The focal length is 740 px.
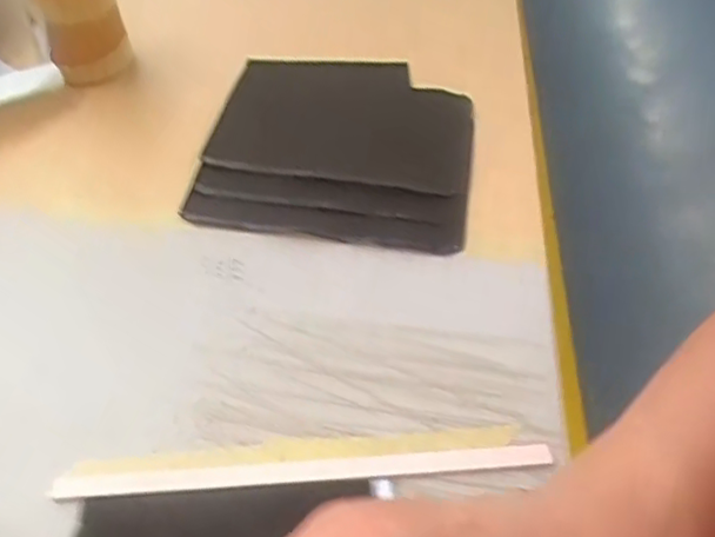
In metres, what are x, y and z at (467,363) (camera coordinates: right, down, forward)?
(0.056, 0.048, 0.375)

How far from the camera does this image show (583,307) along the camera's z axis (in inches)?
65.22

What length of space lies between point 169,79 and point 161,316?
247 mm

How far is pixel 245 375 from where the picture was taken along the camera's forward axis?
1.204ft

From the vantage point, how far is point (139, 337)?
384 millimetres

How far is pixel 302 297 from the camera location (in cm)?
40.0

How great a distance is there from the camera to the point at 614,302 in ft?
5.548

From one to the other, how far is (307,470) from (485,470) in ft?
0.259

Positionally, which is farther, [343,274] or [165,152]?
[165,152]

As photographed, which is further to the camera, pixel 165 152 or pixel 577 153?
pixel 577 153

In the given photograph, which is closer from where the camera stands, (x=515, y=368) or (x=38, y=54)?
(x=515, y=368)

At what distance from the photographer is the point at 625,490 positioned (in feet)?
0.652

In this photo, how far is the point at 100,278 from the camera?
16.35 inches

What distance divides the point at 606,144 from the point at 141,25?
140.5 centimetres

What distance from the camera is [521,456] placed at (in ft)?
1.106

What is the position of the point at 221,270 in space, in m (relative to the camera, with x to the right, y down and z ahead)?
(-0.076, 0.001, 0.415)

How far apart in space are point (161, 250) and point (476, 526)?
0.994ft

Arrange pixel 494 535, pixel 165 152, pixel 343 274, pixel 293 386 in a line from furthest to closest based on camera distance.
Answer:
1. pixel 165 152
2. pixel 343 274
3. pixel 293 386
4. pixel 494 535

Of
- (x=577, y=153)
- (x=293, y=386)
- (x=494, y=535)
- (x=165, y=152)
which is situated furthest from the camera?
(x=577, y=153)

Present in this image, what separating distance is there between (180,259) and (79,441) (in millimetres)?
120

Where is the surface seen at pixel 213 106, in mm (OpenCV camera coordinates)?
(-105, -118, 542)

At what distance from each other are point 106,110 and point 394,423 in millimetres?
332

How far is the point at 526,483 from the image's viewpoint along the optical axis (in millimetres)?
329
